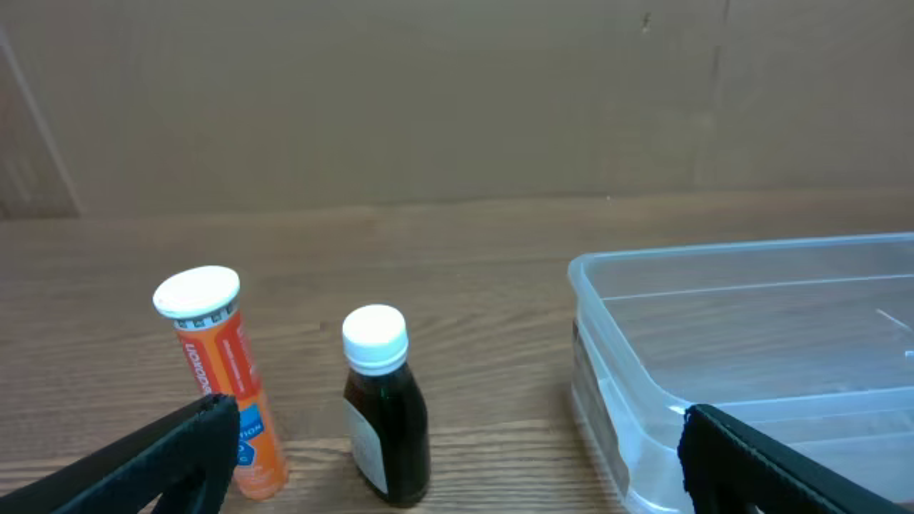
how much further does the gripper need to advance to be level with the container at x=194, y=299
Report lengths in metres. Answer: 0.096 metres
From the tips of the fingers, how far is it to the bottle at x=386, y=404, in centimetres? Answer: 13.4 centimetres
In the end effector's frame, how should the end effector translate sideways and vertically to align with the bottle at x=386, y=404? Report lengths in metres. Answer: left 0.034 metres, down 0.087 metres
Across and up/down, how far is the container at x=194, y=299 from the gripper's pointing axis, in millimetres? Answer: left 111 millimetres, down 29 millimetres
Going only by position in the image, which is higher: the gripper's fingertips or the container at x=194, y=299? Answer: the container at x=194, y=299
